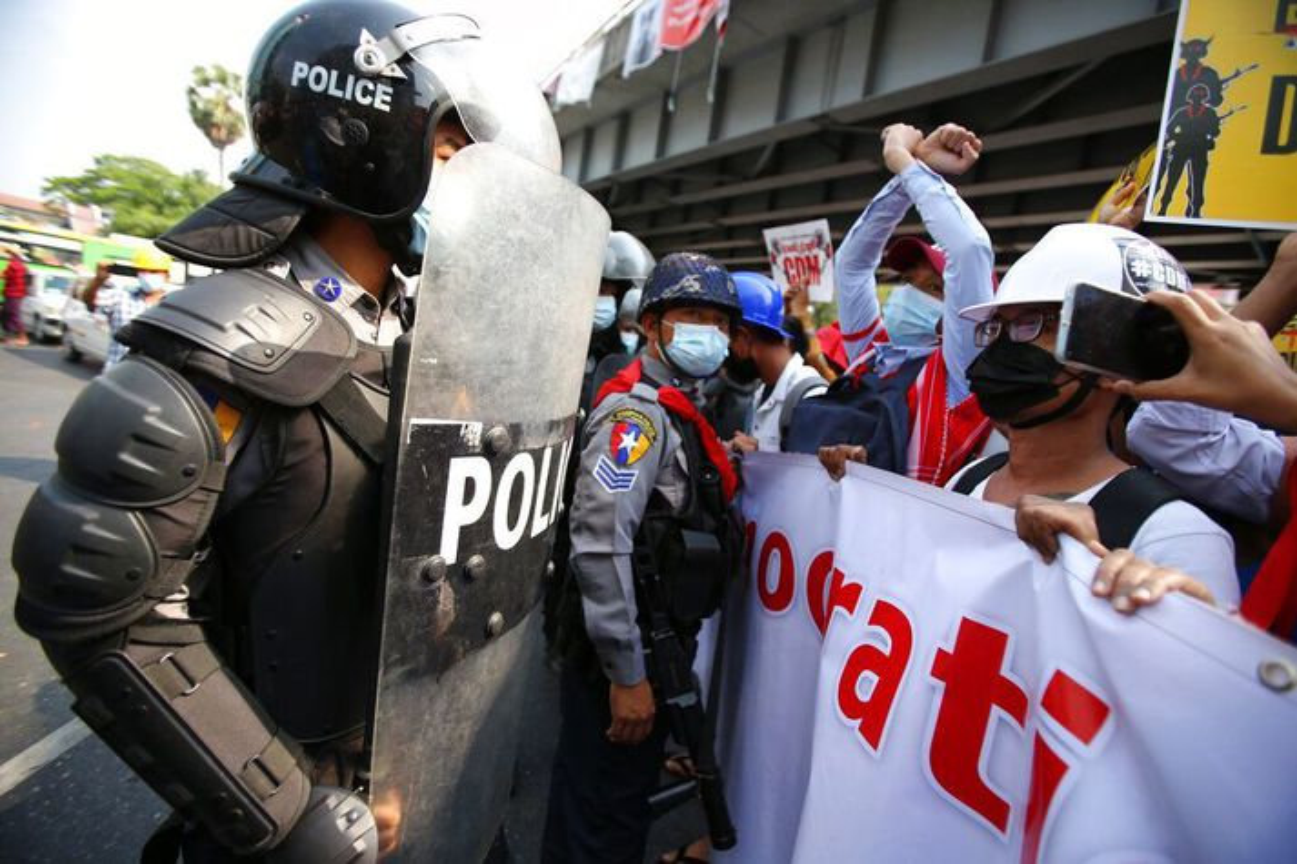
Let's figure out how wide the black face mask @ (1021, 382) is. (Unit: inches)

7 inches

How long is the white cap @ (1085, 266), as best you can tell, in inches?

12 inches

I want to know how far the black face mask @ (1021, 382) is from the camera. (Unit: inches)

43 inches

